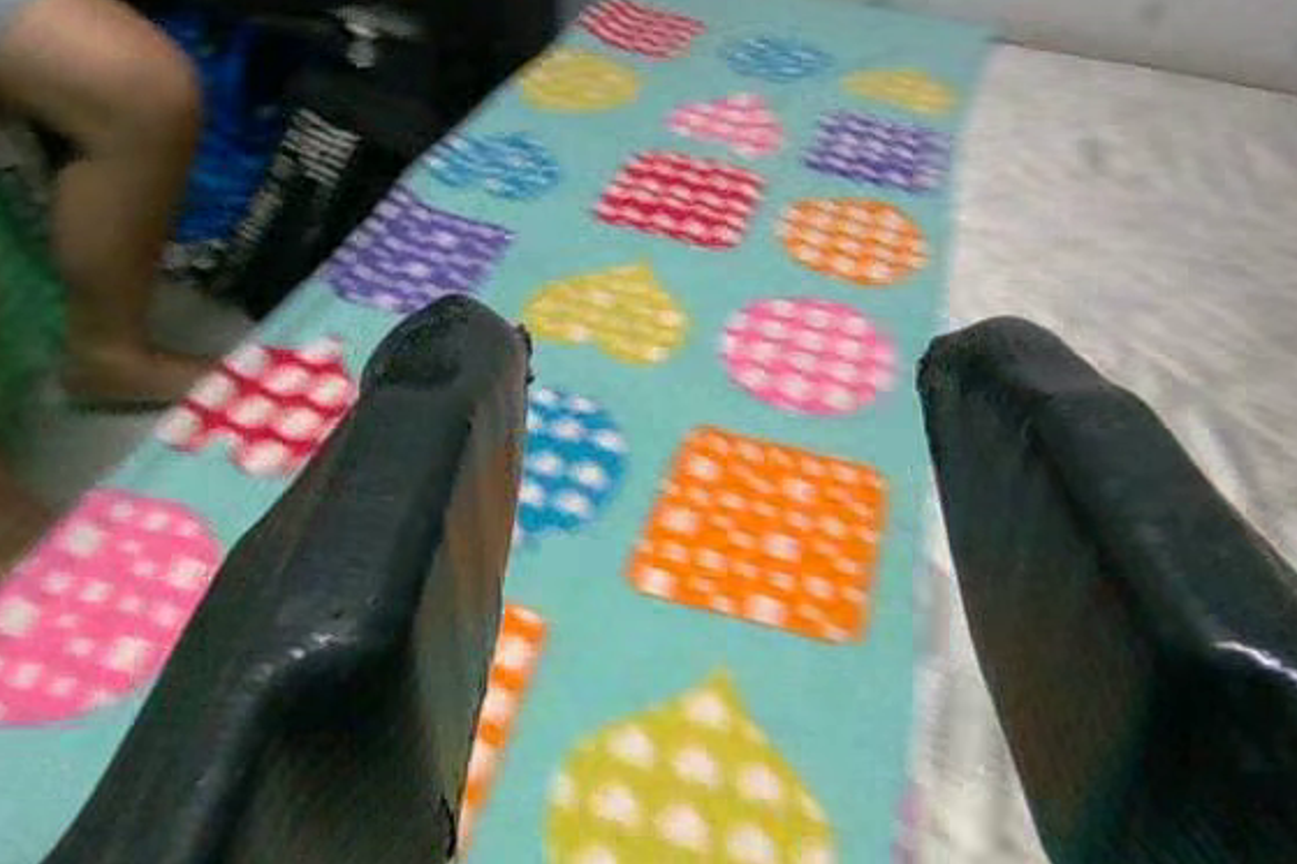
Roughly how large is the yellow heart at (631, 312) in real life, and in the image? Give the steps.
Physical size ~ 11.6 cm
Opposite edges: (544, 288), (685, 327)
Size in the image = sqrt((685 - 544)**2 + (327 - 288)**2) = 146 px
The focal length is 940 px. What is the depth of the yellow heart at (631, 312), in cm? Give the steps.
Distance from the camera = focal length * physical size / size in the image = 940 * 11.6 / 146 = 74.7 cm
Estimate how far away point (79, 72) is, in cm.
85.3
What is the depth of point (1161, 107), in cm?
107.8
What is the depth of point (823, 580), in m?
0.535
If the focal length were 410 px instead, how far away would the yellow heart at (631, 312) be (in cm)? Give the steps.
Distance from the camera = focal length * physical size / size in the image = 410 * 11.6 / 146 = 32.6 cm
